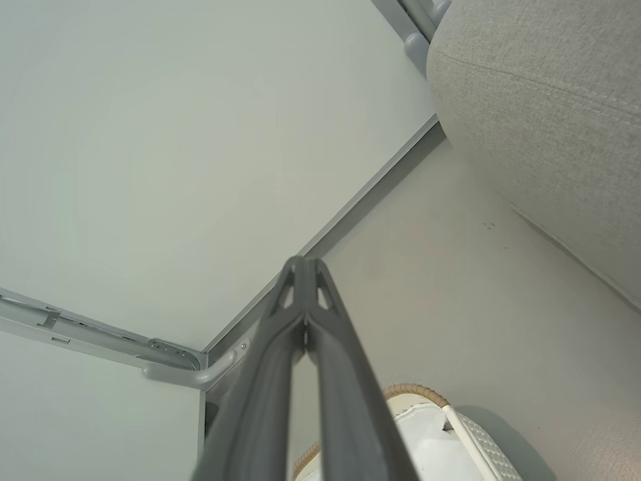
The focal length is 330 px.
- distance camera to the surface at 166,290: 88 cm
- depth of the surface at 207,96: 64 cm
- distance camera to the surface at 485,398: 49 cm
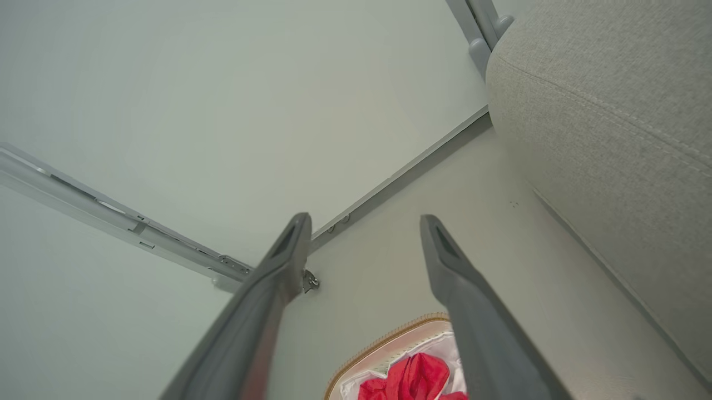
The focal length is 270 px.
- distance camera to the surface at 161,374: 64 cm
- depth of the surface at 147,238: 84 cm
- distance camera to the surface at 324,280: 95 cm
